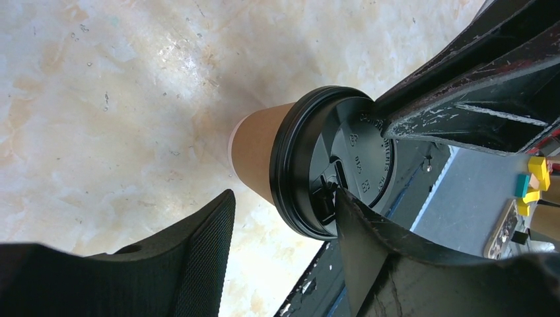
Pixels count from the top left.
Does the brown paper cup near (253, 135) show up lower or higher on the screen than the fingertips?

Higher.

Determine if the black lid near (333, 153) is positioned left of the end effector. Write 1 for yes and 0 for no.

0

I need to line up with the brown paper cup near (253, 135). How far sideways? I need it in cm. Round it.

2 cm to the left.

